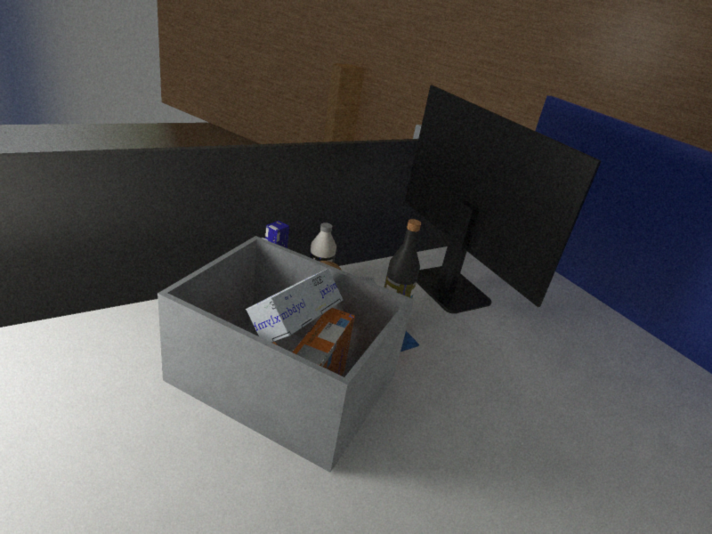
Could you tell me how far apart the monitor near 494,198 and the box near 295,306 really are, in m? Just the number. 0.65
Could you tell me how far apart the spot at 259,438 and the spot at 330,257 really are, in m? Just the number. 0.54
Could you tell me how far apart the spot at 392,238 and the spot at 611,321 really are, in m? Just the number. 0.81
Could you tell me how far apart the spot at 307,357 and the spot at 531,213 really are, in m? Just the number. 0.65
Depth reading at the box near 295,306, in m? Just the number. 0.93
Say which is nearer to the lens: the spot at 531,213 or the spot at 258,177. spot at 531,213
Is the monitor near 494,198 nearer to the point the photo was taken from than the spot at 307,357? Answer yes or no. no
